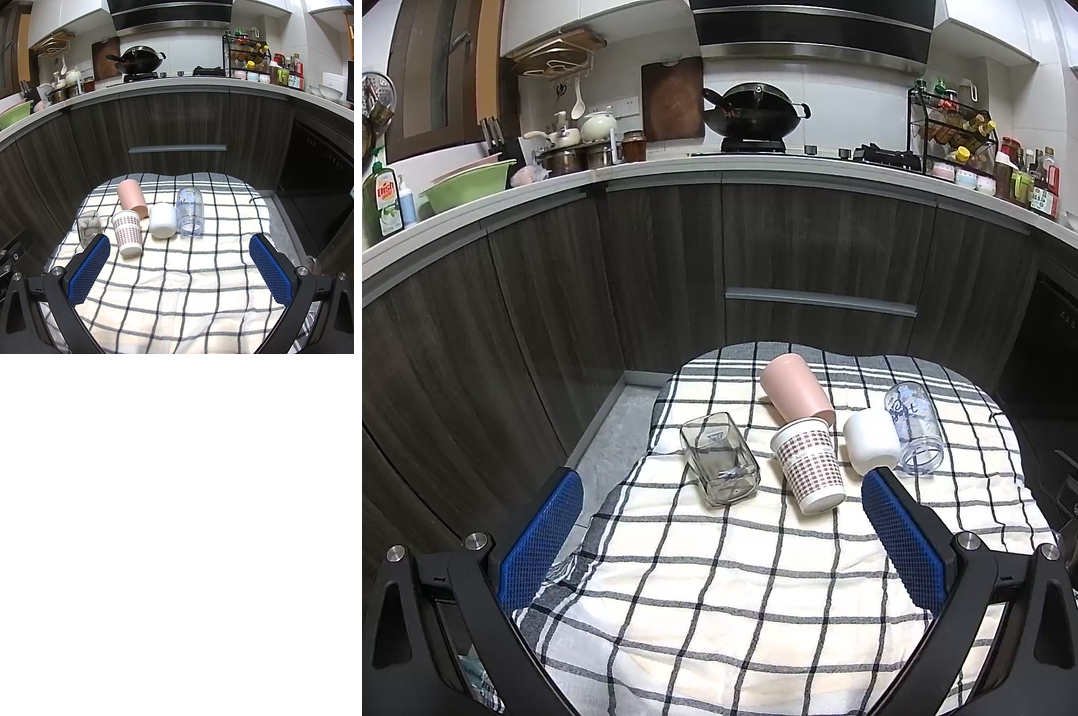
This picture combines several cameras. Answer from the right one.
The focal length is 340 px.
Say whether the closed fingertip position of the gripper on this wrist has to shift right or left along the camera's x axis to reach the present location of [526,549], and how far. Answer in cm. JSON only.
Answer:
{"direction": "left", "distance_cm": 5.0}

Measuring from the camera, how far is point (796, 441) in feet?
1.18

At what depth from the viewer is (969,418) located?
0.44 m

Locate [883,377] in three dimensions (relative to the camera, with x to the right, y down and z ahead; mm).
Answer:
(286, 31, 543)

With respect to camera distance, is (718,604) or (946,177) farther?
(946,177)

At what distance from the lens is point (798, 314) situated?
39.27 inches

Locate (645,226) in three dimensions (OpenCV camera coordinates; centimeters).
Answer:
(-21.8, -39.1, 93.2)

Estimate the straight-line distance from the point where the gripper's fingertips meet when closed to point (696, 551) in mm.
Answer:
241

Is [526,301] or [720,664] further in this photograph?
[526,301]

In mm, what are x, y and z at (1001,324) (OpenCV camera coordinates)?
(931, -124, 829)

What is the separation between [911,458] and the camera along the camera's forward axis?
35.9cm

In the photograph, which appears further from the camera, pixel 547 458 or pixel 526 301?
pixel 547 458

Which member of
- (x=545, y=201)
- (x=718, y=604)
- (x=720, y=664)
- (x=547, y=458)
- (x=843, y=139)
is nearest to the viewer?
(x=720, y=664)

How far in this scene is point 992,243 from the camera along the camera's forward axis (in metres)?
0.71

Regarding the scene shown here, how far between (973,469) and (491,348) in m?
0.88

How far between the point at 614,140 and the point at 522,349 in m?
0.97

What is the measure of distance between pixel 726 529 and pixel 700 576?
62 mm

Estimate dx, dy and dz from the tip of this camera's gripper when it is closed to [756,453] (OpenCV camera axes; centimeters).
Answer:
(4.6, 8.2, 29.3)

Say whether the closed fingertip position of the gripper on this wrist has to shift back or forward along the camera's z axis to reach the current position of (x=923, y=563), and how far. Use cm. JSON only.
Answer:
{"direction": "back", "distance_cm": 6.7}

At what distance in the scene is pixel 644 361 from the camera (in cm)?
122.1

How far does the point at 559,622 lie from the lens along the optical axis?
22.6cm

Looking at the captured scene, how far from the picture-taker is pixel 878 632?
213 millimetres

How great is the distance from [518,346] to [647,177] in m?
0.57

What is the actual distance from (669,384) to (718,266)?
52.8 cm

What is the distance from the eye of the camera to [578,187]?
0.81m

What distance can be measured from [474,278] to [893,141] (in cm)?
151.5

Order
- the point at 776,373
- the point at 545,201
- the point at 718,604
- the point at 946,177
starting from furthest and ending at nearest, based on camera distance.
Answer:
the point at 946,177 > the point at 545,201 > the point at 776,373 > the point at 718,604
